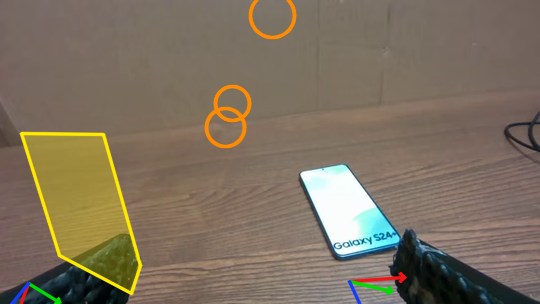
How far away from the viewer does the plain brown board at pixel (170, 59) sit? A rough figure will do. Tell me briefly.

Estimated at 55 cm.

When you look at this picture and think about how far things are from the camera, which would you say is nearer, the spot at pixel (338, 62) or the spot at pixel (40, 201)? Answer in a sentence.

That would be the spot at pixel (40, 201).

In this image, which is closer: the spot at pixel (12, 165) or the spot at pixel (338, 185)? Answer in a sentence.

The spot at pixel (338, 185) is the nearer one.

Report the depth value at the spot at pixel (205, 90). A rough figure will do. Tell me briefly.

Around 59 cm.

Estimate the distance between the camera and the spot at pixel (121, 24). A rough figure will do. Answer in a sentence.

The camera is 52 cm from the spot at pixel (121, 24).

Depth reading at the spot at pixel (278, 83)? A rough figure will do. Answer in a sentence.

The spot at pixel (278, 83) sits about 59 cm away.

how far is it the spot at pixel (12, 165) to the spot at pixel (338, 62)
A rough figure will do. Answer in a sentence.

It comes to 69 cm.

